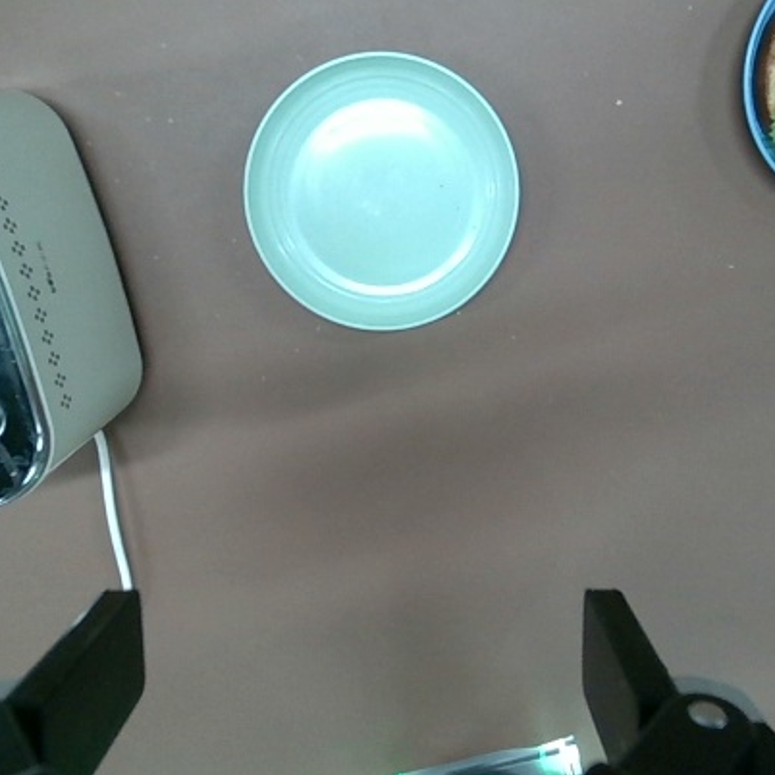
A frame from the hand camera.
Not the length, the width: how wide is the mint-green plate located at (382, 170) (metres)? 0.197 m, roughly.
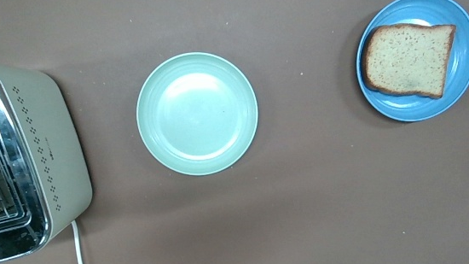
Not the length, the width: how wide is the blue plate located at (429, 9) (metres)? 0.201 m, roughly.
